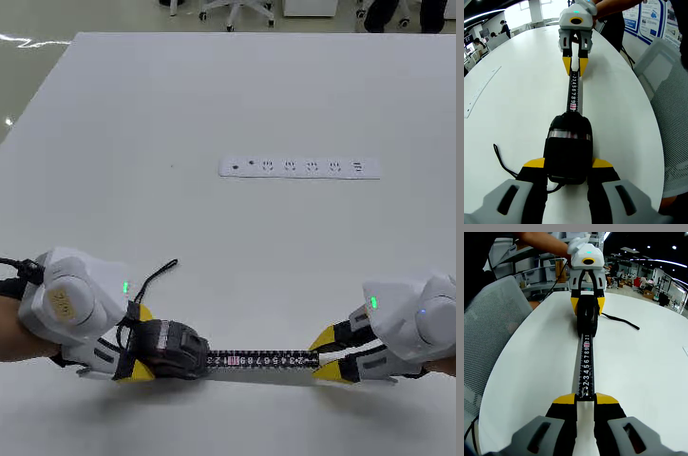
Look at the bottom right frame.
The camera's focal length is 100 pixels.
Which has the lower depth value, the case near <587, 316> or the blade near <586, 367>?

blade

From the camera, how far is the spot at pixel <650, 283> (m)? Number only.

3.131

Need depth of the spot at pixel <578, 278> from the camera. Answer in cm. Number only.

20.9

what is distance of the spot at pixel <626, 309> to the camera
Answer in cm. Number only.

35.2

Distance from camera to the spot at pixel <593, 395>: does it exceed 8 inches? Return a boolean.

False

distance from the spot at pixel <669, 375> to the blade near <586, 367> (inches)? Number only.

7.6

